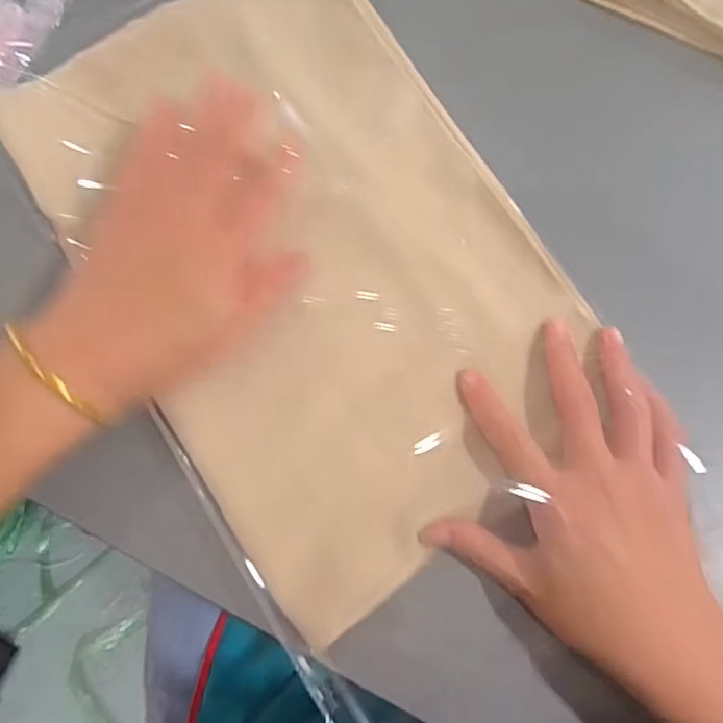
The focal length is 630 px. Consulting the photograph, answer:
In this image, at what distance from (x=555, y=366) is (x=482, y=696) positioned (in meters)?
0.185

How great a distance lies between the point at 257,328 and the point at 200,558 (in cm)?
13.1

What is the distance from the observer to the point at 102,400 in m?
0.287

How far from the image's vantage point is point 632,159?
0.430m

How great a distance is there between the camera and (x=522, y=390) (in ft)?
1.187

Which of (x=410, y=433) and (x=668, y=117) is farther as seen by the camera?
(x=668, y=117)

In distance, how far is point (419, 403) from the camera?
1.149 ft

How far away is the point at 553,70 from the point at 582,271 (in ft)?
0.446

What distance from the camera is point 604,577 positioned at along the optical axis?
0.303m

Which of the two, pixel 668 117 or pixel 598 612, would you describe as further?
pixel 668 117

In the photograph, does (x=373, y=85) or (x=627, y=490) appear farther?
(x=373, y=85)

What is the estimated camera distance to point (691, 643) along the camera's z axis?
0.952ft

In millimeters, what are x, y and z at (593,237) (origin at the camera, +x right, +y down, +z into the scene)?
(162, -87, 449)

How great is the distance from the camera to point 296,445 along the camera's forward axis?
13.62 inches

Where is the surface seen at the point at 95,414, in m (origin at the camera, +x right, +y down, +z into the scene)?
(-0.123, 0.025, 0.287)

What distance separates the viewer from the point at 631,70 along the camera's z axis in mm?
412

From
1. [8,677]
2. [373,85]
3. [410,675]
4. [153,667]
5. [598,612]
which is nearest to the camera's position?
[598,612]

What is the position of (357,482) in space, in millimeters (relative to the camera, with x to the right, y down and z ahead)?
(-2, 67, 345)

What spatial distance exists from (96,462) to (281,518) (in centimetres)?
10.7

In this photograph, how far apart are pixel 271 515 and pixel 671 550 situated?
0.202 metres

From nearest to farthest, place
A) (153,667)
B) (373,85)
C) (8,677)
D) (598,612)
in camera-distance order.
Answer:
(598,612)
(373,85)
(153,667)
(8,677)

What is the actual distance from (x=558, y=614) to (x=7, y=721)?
38.05 inches

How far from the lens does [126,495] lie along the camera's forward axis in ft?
1.135
